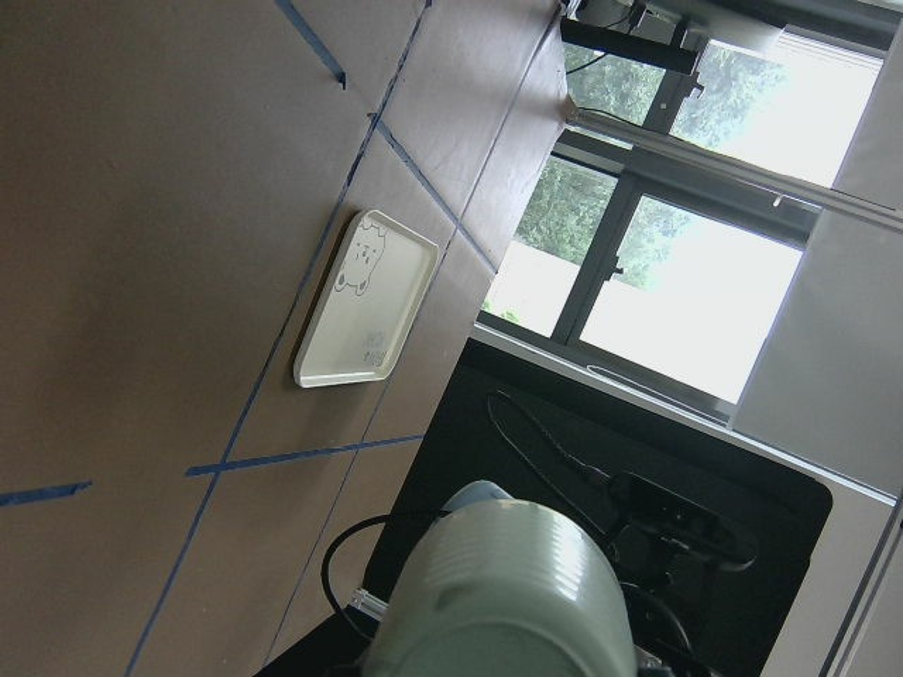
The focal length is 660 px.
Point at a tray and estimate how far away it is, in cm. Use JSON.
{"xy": [381, 274], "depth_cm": 86.0}
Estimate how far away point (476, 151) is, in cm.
100.8
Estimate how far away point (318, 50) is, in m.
0.55
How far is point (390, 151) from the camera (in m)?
0.74
